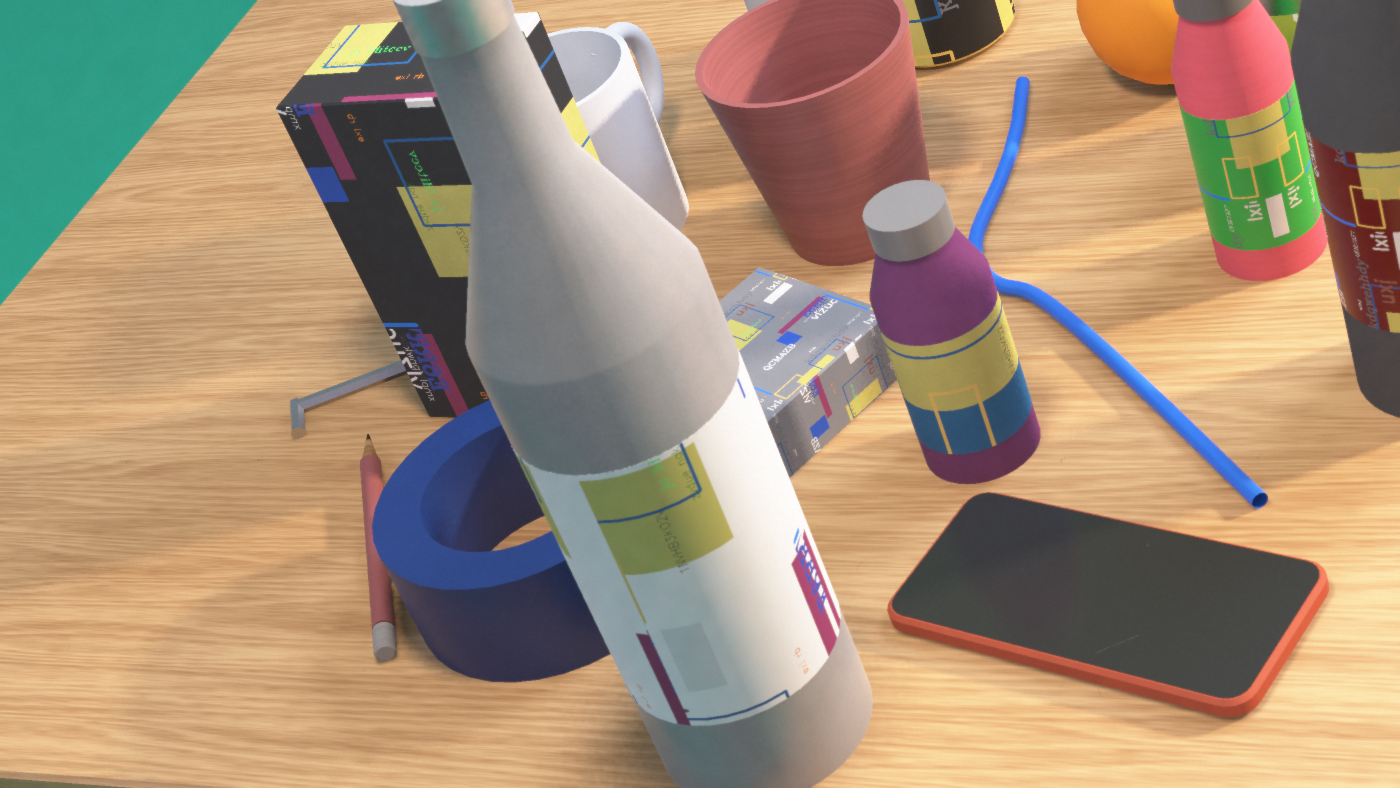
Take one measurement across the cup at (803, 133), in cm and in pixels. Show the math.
True size ≈ 7.9 cm
Edge pixels: (732, 143), (921, 117)
Size in the image = √((921 - 732)² + (143 - 117)²) = 191 px
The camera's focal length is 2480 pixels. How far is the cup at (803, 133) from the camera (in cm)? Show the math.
Distance from the camera = focal length × true size / size in the image = 2480 × 7.9 / 191 = 102.6 cm
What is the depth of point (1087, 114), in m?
1.083
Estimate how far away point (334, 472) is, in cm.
105.5
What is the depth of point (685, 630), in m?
0.776
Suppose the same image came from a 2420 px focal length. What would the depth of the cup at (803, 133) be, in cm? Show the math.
Distance from the camera = focal length × true size / size in the image = 2420 × 7.9 / 191 = 100.1 cm
